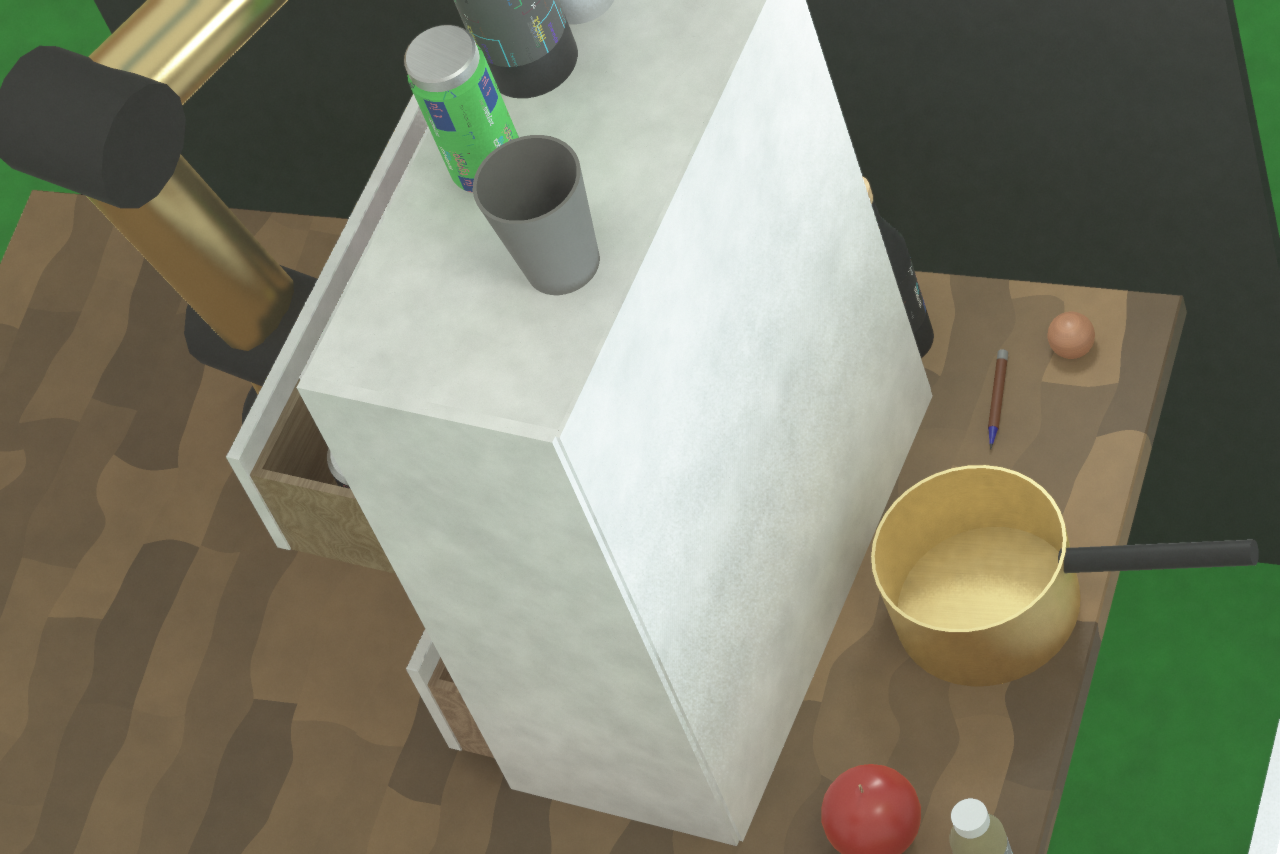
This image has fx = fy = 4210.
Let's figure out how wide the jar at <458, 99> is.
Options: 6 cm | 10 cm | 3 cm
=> 6 cm
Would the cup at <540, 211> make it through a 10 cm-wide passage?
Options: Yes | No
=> Yes
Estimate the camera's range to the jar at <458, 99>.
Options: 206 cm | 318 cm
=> 318 cm
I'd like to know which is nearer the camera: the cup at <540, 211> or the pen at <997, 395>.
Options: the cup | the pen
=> the cup
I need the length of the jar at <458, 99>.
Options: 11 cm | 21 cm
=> 11 cm
